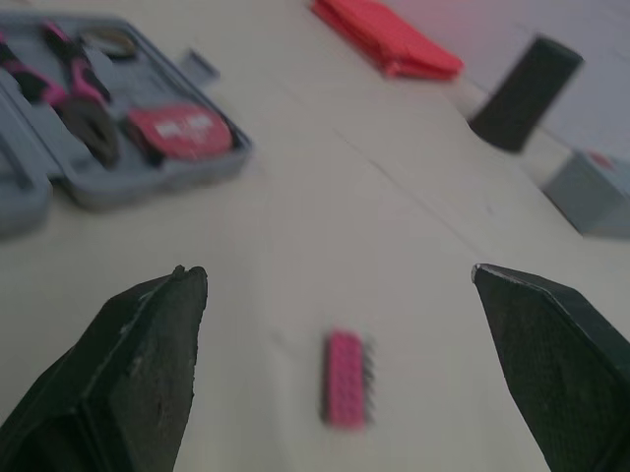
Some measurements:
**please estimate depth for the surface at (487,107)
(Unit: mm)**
About 477 mm

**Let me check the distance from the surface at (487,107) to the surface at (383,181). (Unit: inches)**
About 9.4 in

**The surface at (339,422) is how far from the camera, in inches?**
About 6.7 in

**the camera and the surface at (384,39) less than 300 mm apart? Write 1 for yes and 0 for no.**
0

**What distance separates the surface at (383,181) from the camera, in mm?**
About 335 mm

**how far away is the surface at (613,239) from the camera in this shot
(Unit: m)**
About 0.416 m

